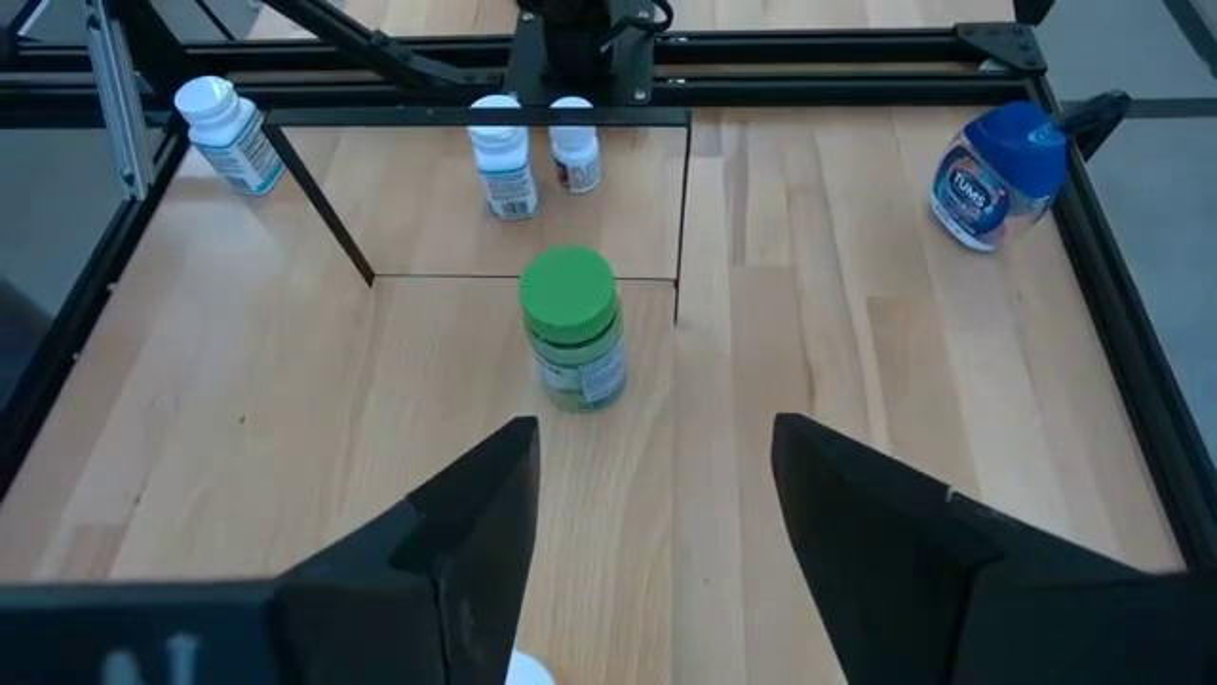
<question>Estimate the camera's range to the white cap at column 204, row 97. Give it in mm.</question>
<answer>Close to 454 mm.</answer>
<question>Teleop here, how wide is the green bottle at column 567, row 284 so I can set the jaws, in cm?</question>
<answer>Best guess: 4.3 cm.</answer>
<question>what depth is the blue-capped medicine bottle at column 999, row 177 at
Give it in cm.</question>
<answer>About 38.9 cm from the camera.</answer>
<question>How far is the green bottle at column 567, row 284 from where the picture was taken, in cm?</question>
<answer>Close to 28.3 cm.</answer>
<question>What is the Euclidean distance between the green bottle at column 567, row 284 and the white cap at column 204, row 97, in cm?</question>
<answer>About 36.4 cm.</answer>
